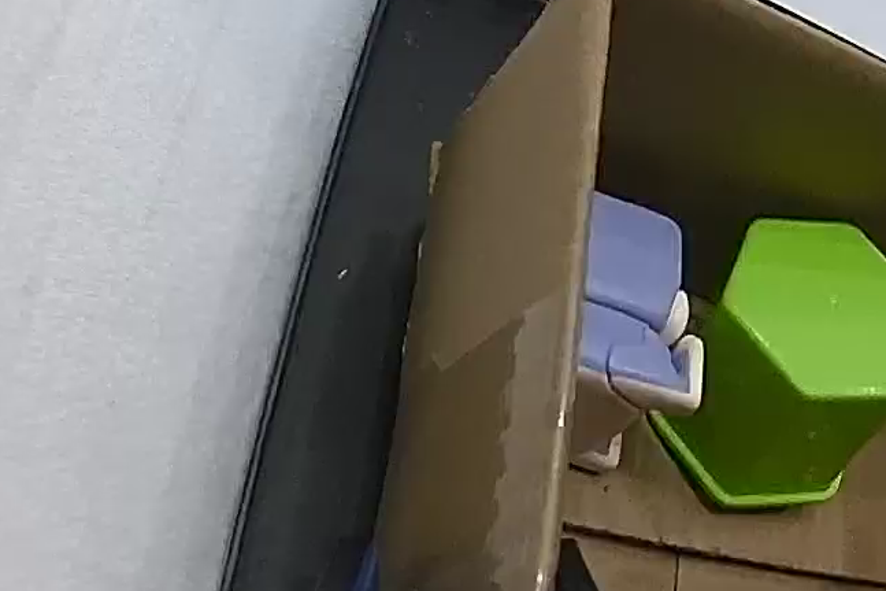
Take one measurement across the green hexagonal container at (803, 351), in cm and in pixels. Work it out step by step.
Actual size ≈ 6.9 cm
Opposite edges: (726, 509), (867, 238)
Size in the image = √((867 − 726)² + (509 − 238)²) = 305 px
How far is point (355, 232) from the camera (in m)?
0.23
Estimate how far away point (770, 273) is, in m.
0.21
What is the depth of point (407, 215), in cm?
24.1
